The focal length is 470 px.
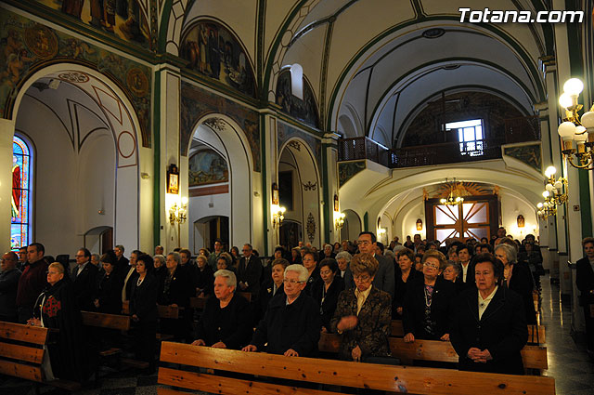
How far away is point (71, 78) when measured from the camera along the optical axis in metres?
9.89

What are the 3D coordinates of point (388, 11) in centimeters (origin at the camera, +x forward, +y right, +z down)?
(1738, 336, -683)

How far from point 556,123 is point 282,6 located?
855cm

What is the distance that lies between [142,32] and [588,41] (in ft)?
29.4

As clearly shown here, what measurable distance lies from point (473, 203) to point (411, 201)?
349 cm

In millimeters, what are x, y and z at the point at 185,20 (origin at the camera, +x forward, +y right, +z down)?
(12031, -2848, -4490)

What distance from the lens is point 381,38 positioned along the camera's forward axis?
18125 mm

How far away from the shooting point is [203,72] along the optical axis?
42.0 ft

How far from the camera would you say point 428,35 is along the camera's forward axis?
19.3 meters

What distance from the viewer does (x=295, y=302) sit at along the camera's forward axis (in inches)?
148

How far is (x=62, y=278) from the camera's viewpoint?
5.18 metres

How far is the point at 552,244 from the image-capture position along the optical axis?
16.5 meters

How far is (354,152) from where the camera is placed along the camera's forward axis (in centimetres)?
1939

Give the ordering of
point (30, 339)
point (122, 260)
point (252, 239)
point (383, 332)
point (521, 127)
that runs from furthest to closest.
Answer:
point (521, 127)
point (252, 239)
point (122, 260)
point (30, 339)
point (383, 332)

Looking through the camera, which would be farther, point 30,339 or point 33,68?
point 33,68

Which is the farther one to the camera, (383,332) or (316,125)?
(316,125)

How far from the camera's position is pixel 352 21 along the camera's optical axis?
17547mm

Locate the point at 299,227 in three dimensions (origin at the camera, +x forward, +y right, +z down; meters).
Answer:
(19.73, 0.10, 1.24)

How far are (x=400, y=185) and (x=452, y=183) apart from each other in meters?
3.57

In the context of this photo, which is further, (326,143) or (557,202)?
(326,143)

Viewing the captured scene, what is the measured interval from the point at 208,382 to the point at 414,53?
19761 mm

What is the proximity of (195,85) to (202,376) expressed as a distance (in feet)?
32.7

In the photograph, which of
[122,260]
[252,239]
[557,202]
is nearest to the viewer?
[122,260]
